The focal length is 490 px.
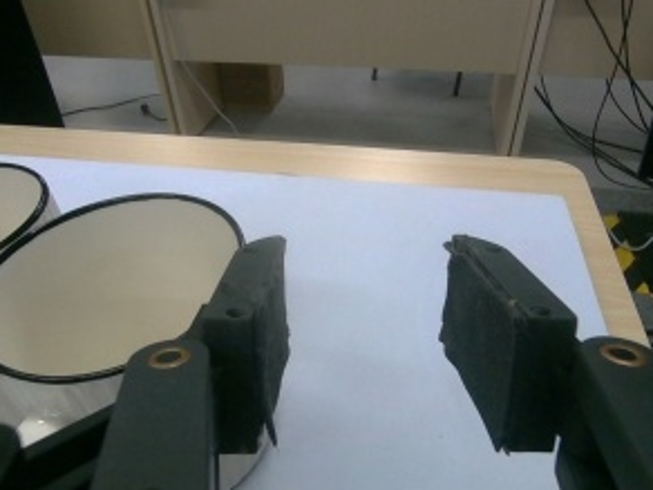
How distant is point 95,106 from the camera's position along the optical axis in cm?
222.1

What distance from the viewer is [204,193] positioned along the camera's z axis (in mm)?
368

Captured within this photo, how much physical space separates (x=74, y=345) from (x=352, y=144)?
68.06 inches

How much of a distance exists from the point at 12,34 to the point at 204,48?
0.559 meters

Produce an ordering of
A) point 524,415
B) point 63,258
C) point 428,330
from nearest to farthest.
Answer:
point 524,415
point 63,258
point 428,330

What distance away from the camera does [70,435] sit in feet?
0.210

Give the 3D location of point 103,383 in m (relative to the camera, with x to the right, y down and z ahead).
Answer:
(-0.058, 0.036, 0.126)

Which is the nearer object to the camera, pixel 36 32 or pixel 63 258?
pixel 63 258

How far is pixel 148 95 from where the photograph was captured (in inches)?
90.23

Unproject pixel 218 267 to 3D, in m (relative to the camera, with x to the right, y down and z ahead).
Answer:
(-0.042, 0.009, 0.189)

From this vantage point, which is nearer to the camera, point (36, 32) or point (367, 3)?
point (367, 3)

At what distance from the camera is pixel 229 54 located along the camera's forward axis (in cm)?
162.3

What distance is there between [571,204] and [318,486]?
0.957ft

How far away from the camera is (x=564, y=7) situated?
1.330m

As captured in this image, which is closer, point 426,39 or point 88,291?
point 88,291

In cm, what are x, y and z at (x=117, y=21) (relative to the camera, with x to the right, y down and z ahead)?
(-70.5, -75.4, 162.2)

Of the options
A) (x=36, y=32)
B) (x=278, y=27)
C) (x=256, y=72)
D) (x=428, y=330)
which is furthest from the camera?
(x=256, y=72)

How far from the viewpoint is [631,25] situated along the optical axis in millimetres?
1305

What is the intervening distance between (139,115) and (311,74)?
0.859 meters

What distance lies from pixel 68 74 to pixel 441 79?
1.941m

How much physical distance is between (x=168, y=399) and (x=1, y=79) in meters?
1.621

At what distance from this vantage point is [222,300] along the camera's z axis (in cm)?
8.0

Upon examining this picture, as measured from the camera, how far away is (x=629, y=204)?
1483mm
